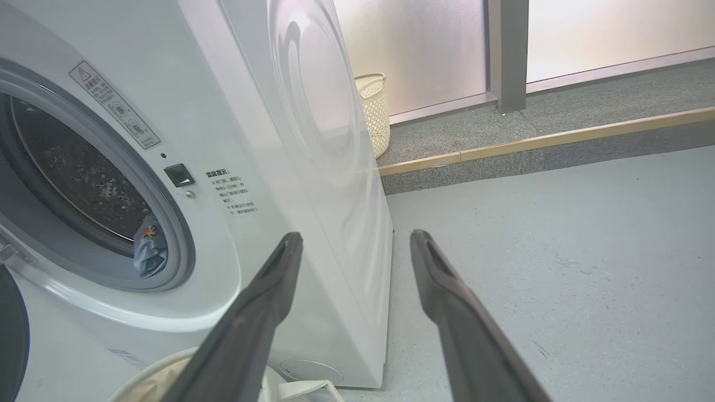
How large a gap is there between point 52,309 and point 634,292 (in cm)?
111.4

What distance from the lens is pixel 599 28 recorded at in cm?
89.8

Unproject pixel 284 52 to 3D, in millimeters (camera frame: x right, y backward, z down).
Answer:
(-76, -291, -157)

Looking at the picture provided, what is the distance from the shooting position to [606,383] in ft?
1.344

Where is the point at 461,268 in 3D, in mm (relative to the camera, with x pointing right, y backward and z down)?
(256, -667, 168)

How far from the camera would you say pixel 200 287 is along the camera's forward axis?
39.2 cm

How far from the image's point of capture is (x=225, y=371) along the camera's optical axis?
0.190ft

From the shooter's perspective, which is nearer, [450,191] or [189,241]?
[189,241]

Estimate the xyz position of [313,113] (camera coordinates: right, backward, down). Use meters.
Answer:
(-0.054, -0.348, -0.109)

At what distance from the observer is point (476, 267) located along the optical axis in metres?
0.658

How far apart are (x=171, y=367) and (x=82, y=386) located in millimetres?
604

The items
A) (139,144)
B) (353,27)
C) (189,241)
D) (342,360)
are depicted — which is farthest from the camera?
(353,27)

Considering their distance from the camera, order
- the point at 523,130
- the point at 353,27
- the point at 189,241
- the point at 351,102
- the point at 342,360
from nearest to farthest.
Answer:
the point at 189,241 → the point at 342,360 → the point at 351,102 → the point at 523,130 → the point at 353,27

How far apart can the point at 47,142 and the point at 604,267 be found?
1.045m

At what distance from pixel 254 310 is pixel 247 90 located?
201 millimetres

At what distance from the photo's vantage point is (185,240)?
0.328m

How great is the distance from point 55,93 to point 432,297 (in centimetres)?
35.3

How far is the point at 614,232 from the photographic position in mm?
619

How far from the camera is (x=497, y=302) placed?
1.878ft

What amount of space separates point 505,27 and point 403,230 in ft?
2.399

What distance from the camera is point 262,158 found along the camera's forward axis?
23.5 cm

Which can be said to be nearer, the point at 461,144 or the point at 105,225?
the point at 105,225

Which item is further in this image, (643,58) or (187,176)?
(643,58)
